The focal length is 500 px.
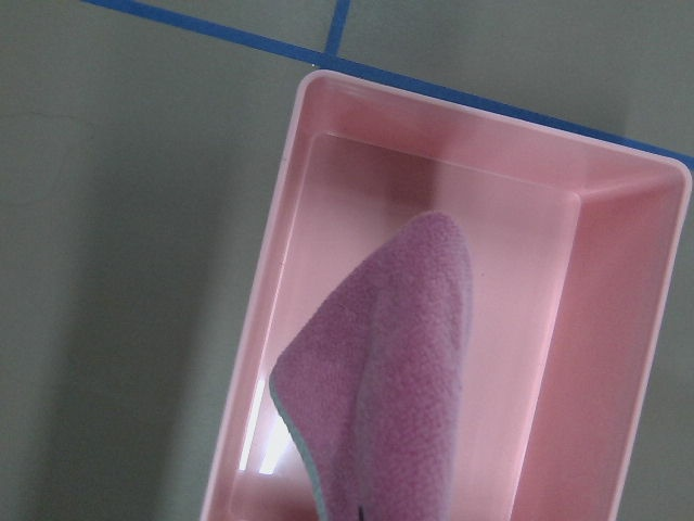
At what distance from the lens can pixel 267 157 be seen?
0.38 m

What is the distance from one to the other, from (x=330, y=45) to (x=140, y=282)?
0.746 feet

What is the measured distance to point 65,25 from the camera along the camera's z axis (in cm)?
36.2

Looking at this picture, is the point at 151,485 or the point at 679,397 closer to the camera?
the point at 151,485

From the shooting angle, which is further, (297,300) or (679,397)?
(679,397)

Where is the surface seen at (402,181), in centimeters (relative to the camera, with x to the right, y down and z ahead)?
(4.2, -5.9, 38.4)

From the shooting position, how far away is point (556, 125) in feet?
1.30

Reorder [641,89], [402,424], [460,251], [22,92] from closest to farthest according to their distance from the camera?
[402,424], [460,251], [22,92], [641,89]

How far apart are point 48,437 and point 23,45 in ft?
0.94

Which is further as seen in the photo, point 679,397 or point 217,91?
point 679,397

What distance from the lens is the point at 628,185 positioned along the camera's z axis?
1.127ft

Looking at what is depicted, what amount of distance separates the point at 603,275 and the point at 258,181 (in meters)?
0.26

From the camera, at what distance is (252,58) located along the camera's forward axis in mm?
373

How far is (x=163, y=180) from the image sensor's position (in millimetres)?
370

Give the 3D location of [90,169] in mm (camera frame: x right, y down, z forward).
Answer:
(-188, -65, 366)

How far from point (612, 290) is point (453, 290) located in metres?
0.22

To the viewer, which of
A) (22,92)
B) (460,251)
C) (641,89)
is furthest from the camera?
(641,89)

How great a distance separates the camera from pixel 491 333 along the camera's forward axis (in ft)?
1.29

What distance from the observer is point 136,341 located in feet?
1.22

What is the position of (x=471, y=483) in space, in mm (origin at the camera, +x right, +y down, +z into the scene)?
(97, 177, 396)

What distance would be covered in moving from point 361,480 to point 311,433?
0.03m

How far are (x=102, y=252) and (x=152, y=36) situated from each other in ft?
0.53

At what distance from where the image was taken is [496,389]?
1.296ft
